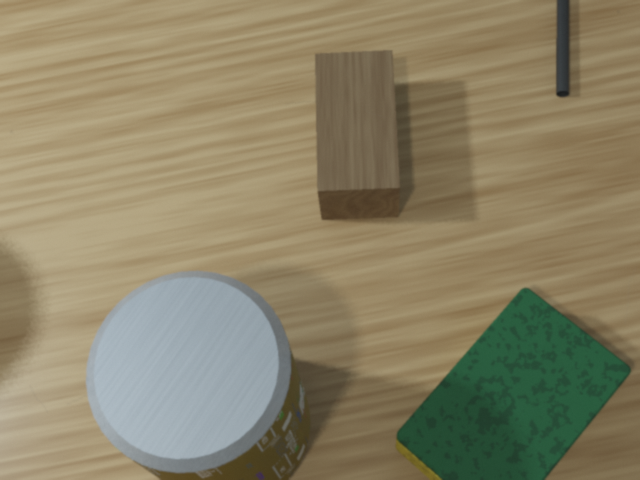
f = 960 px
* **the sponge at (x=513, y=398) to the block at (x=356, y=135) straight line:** 0.142 m
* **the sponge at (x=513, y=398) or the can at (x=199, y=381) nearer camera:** the can
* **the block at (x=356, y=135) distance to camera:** 0.456 m
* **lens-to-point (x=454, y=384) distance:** 0.412 m
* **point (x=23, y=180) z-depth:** 0.496 m
